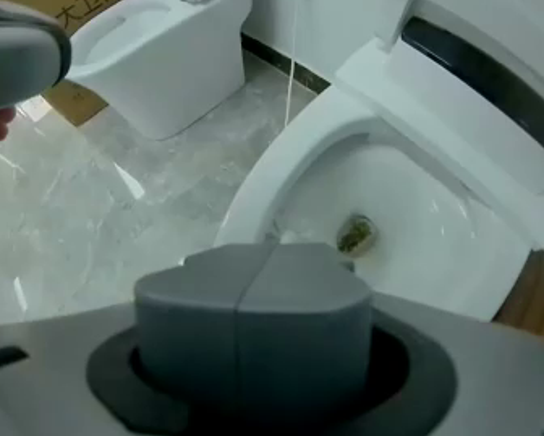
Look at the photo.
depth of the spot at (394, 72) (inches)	11.3
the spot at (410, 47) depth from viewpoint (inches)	9.8
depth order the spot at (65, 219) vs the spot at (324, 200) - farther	spot at (65, 219)
